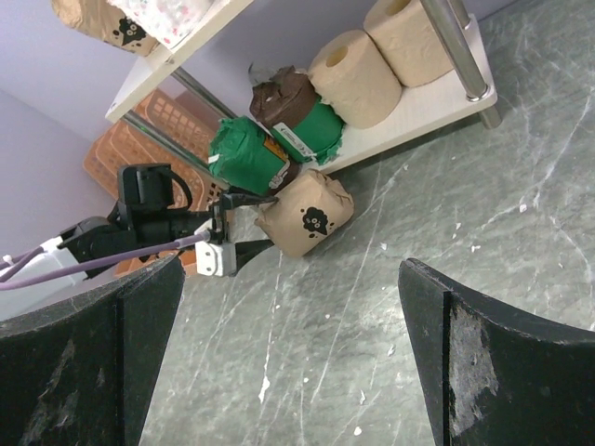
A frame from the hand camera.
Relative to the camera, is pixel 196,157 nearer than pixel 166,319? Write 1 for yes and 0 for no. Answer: 0
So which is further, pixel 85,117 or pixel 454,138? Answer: Pixel 85,117.
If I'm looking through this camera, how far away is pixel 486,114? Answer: 50.6cm.
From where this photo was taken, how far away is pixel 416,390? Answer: 41.7cm.
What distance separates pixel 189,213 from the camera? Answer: 52.2cm.
